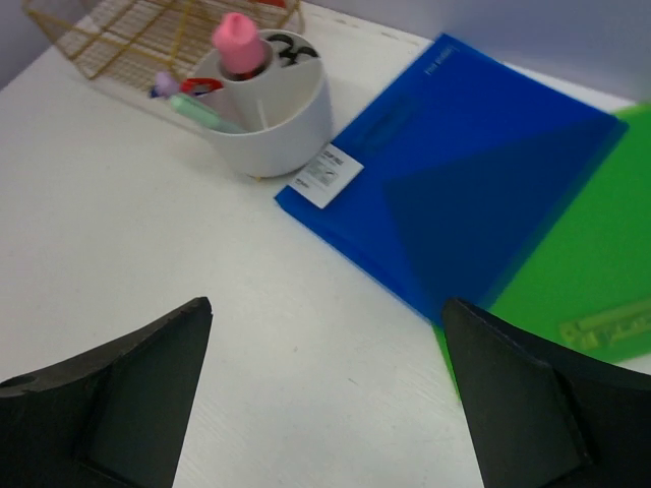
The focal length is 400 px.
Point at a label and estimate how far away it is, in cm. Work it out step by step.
Position in the image: (329, 173)
Opposite edges: (304, 197), (347, 154)
Size in the image = √((347 − 304)² + (197 − 154)²) = 61 px
Actual size ≈ 7.0 cm
Distance = focal length × actual size ÷ size in the image = 400 × 7.0 ÷ 61 = 45.9 cm
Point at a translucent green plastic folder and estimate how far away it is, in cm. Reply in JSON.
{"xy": [580, 294], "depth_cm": 36.3}
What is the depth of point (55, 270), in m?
0.462
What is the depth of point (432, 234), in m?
0.408
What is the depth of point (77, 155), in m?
0.535
